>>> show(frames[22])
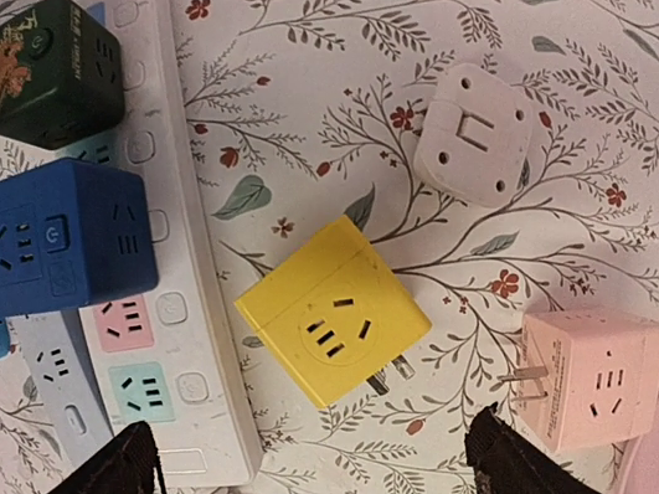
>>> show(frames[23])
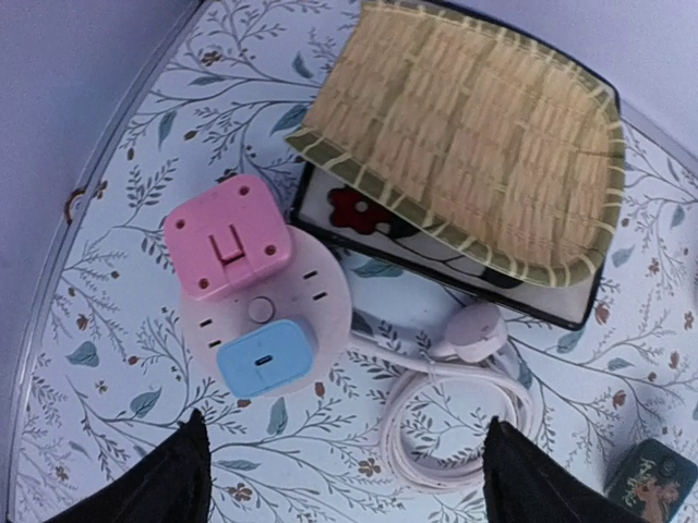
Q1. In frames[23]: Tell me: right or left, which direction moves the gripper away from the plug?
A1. left

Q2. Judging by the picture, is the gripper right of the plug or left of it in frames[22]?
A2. left

